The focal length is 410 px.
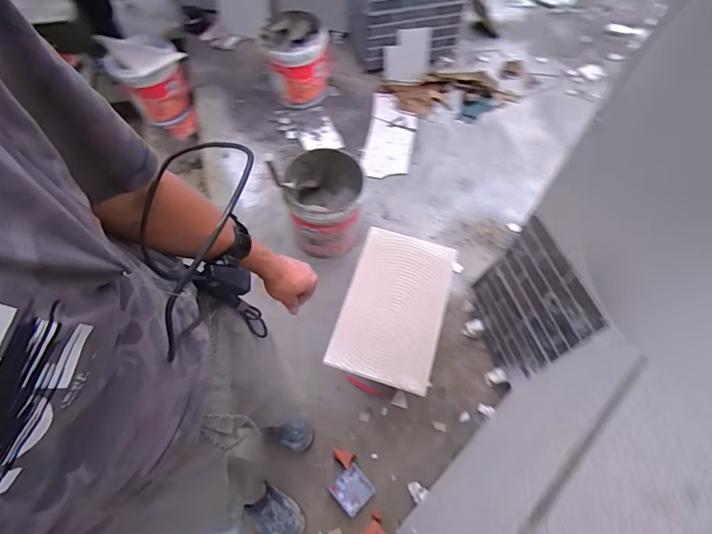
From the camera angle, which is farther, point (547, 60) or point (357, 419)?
point (547, 60)

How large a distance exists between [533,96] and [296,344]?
184.0 cm

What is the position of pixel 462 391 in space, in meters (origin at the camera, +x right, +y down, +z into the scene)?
(0.384, 0.446, 1.463)

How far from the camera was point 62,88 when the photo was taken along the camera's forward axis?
23.4 cm

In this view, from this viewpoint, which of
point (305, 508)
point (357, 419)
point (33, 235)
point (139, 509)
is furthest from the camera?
point (357, 419)

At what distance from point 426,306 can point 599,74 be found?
1887 mm

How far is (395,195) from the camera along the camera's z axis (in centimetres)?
189.8

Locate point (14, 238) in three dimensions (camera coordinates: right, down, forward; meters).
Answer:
(-0.163, -0.013, 0.195)

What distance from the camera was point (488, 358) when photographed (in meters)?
1.518

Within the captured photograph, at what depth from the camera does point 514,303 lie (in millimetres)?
1270

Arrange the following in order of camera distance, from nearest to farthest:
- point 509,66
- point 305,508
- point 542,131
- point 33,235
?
1. point 33,235
2. point 305,508
3. point 542,131
4. point 509,66

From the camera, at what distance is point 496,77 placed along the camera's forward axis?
2301mm

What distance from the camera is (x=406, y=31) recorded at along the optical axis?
215.6 cm

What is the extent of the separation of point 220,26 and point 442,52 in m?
1.339

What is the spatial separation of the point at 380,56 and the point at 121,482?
2399mm

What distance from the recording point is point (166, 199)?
43.2 cm

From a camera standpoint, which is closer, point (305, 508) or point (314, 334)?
point (305, 508)

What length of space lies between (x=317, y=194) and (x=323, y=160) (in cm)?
15.4

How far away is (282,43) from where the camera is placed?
6.193 feet

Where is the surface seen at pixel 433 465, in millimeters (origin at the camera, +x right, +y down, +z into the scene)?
(253, 648, 1336)

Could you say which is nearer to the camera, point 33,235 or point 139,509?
point 33,235

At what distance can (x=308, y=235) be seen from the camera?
5.163ft

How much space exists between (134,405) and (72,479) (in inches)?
2.40
